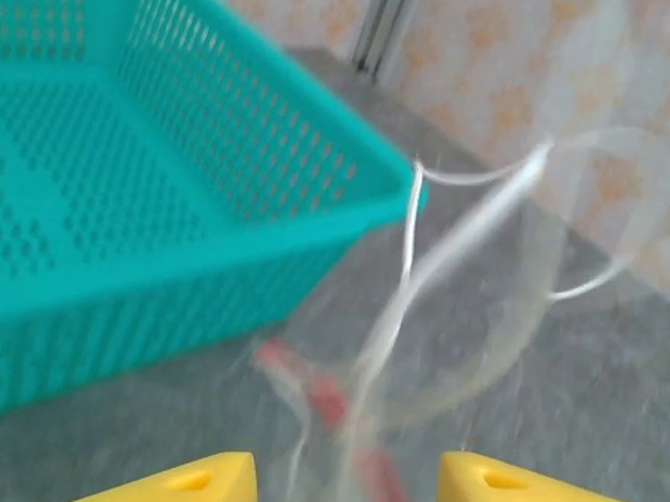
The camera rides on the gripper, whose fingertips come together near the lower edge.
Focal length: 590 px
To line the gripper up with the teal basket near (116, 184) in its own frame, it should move 14.6 centimeters left and 4.3 centimeters down.
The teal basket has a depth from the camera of 36.8 centimeters.
